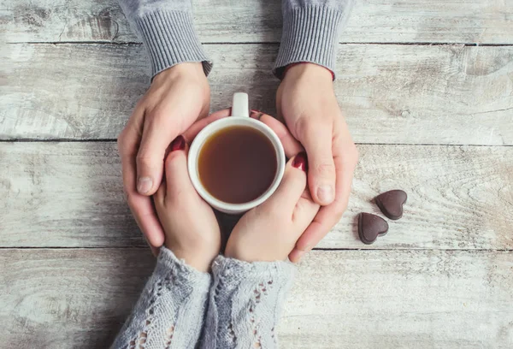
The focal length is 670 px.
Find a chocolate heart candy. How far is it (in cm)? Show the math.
Pixel: (371, 227)
Opposite edges: (361, 239), (380, 216)
Apparent size = sqrt((380 - 361)**2 + (239 - 216)**2) = 30 px
Actual size ~ 2.7 cm
Depth = focal length * actual size / apparent size = 670 * 2.7 / 30 = 60.3 cm
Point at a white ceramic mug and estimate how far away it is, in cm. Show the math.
Pixel: (228, 122)
Opposite edges: (226, 212), (244, 93)
Apparent size = sqrt((244 - 226)**2 + (212 - 93)**2) = 120 px
Actual size ~ 10.0 cm
Depth = focal length * actual size / apparent size = 670 * 10.0 / 120 = 55.8 cm
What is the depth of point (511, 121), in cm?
64.3
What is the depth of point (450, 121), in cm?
64.0
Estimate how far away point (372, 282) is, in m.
0.611
